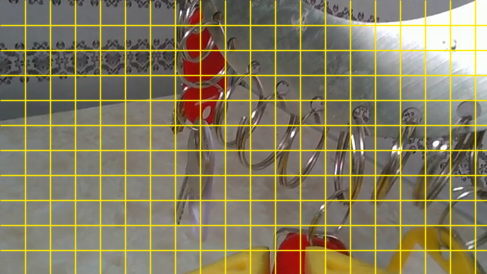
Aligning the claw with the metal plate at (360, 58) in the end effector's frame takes 17 mm to the right and 49 mm up.
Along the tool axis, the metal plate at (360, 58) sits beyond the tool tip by 16 mm.
